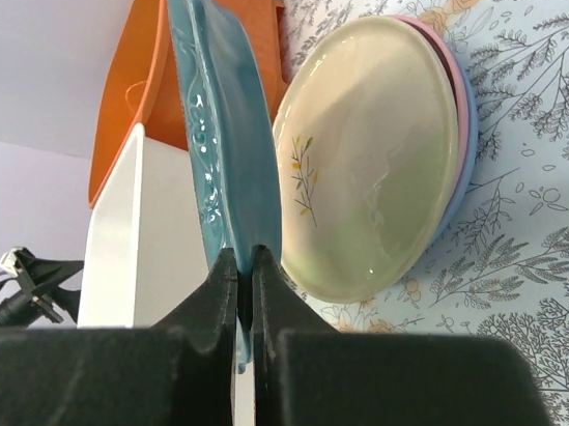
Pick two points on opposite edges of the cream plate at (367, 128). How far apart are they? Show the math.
True size ~ 19.1 cm
Edge pixels: (358, 20), (376, 292)
Size in pixels = sqrt((376 - 358)**2 + (292 - 20)**2) = 273 px
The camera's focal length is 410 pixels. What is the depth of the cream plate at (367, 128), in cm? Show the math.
Depth = focal length * true size / size in pixels = 410 * 19.1 / 273 = 28.7 cm
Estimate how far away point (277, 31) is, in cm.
50.0
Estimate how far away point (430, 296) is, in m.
0.275
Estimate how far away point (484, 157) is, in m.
0.257
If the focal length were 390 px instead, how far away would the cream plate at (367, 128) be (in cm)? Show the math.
Depth = focal length * true size / size in pixels = 390 * 19.1 / 273 = 27.3 cm
